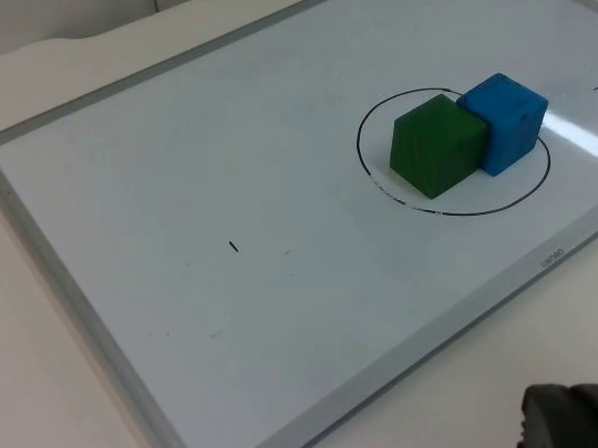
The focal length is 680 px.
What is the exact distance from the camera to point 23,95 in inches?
25.25

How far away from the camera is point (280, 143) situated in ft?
1.903

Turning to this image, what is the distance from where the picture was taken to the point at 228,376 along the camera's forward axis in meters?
0.430

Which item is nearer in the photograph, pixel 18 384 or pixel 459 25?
pixel 18 384

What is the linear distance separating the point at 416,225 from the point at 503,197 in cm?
7.4

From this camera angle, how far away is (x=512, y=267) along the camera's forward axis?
0.481 meters

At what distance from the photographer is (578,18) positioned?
0.693m

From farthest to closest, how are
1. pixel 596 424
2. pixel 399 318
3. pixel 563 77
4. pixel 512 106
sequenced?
pixel 563 77
pixel 512 106
pixel 399 318
pixel 596 424

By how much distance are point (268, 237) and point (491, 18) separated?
0.361 metres

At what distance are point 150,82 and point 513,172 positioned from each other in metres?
0.339

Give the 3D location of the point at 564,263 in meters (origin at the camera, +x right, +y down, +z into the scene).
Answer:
(0.188, 0.028, 0.484)

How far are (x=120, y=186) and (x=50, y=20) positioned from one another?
25.4 centimetres

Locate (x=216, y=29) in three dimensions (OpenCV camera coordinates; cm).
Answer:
(-8.5, -20.0, 70.8)

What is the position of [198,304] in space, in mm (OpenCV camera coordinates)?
(-69, 56, 469)

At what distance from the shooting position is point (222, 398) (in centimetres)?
41.9

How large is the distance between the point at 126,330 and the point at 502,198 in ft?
0.969

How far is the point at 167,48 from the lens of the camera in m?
0.687

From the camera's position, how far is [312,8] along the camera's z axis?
2.380 feet

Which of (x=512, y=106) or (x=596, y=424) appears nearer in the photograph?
(x=596, y=424)

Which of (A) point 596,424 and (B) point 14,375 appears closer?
(A) point 596,424

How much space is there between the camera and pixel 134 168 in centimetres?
56.6

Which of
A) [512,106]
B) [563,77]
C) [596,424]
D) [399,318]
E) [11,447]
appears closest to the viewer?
[596,424]

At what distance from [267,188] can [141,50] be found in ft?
0.795
